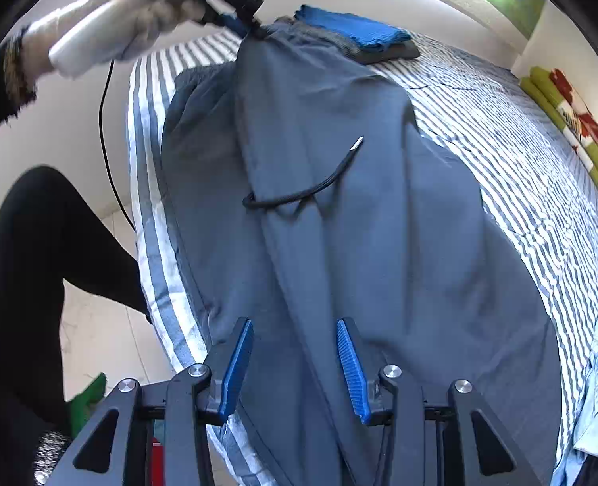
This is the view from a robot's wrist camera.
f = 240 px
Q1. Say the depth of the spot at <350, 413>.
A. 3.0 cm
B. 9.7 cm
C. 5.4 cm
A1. B

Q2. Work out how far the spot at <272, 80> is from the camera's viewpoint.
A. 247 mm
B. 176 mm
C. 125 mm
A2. B

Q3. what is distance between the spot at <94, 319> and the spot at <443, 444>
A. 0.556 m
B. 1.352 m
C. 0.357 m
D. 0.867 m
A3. D

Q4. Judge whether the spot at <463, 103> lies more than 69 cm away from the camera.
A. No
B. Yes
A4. A

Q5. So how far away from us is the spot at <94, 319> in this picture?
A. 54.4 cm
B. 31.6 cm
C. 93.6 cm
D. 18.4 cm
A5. A

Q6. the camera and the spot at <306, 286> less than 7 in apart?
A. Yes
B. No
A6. A

